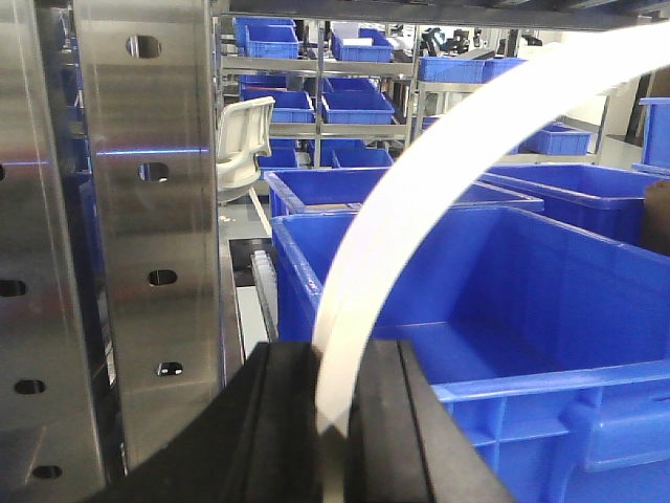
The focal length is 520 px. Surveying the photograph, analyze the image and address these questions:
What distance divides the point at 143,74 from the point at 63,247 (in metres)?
0.089

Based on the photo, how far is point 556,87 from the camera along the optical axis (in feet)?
0.291

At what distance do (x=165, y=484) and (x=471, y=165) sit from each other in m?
0.068

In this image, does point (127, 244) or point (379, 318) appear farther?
point (379, 318)

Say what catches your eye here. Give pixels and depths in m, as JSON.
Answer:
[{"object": "PVC pipe", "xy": [419, 200], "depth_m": 0.091}, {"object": "blue bin", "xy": [544, 389], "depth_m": 0.260}]

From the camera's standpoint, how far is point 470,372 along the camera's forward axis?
573 millimetres

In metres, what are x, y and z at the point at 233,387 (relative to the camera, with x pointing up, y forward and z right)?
(-0.029, 0.095, -0.017)

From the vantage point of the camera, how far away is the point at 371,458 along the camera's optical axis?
76 mm

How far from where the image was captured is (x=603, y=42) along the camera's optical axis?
90 mm

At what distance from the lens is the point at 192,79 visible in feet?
0.689

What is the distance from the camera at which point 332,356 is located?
9.8cm

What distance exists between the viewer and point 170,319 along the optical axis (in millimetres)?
242

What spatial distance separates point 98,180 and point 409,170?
15.4 cm

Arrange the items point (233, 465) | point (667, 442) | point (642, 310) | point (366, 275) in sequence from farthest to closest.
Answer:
1. point (642, 310)
2. point (667, 442)
3. point (366, 275)
4. point (233, 465)

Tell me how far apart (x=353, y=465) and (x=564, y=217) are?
756 mm

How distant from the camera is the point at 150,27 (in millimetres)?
206

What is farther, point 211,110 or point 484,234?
point 484,234

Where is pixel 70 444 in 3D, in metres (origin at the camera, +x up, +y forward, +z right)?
(-0.110, 0.264, -0.129)
